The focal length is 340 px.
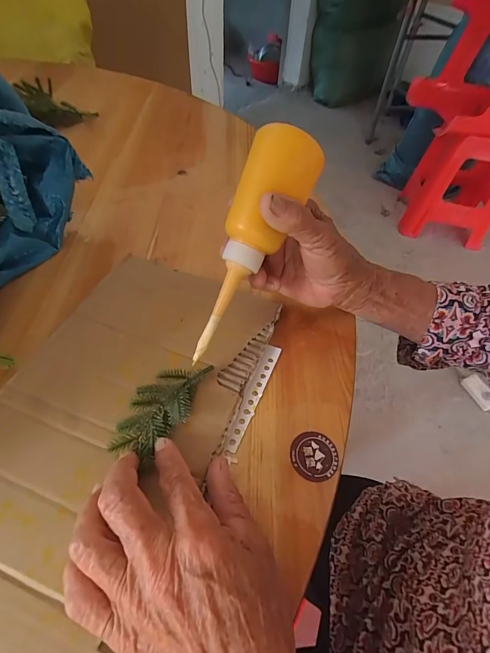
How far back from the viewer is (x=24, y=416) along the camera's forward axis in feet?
0.800

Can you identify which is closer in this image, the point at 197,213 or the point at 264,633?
the point at 264,633

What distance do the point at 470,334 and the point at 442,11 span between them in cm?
178.9

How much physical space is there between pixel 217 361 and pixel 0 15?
1.337 m

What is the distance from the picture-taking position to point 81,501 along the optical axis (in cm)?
21.5

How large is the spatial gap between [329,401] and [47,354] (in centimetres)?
22.8

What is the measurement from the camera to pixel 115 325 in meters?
0.295

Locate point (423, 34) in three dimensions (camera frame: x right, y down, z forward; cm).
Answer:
(74.6, -122.2, 137.7)

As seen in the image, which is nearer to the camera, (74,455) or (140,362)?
(74,455)

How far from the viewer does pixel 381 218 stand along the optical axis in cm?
149.3

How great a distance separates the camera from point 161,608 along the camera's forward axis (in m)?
0.155

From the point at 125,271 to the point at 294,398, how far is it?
0.659 ft

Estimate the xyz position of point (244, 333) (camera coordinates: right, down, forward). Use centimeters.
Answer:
(0.0, 0.6, 29.6)

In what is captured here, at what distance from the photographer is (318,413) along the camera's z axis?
0.860ft

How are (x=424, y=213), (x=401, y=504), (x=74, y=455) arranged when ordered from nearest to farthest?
(x=74, y=455)
(x=401, y=504)
(x=424, y=213)

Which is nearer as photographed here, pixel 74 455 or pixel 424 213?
pixel 74 455

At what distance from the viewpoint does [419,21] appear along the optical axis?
1.284 m

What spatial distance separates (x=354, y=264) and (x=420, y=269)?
1.386 m

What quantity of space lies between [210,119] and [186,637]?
2.107 ft

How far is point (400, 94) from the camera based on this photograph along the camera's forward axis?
1610 mm

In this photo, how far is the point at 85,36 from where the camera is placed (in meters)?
1.067

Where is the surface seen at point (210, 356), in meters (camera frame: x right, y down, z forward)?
(-0.028, 0.025, 0.279)

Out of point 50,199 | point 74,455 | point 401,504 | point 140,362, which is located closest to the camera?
point 74,455
